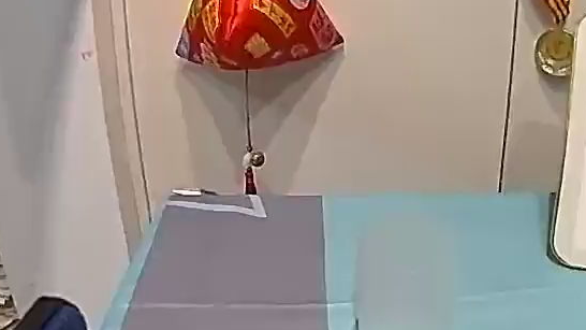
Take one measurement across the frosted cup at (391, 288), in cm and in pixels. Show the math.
Physical size ≈ 7.3 cm
Edges: (352, 288), (456, 288)
Size in pixels = 456 − 352 = 104 px
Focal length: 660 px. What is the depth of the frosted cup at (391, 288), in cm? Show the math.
Distance = focal length × physical size ÷ size in pixels = 660 × 7.3 ÷ 104 = 46.3 cm
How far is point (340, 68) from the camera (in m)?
0.872
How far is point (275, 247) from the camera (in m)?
0.608
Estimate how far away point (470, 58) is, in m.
0.870
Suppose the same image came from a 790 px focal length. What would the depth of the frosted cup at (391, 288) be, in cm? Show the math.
Distance = focal length × physical size ÷ size in pixels = 790 × 7.3 ÷ 104 = 55.5 cm
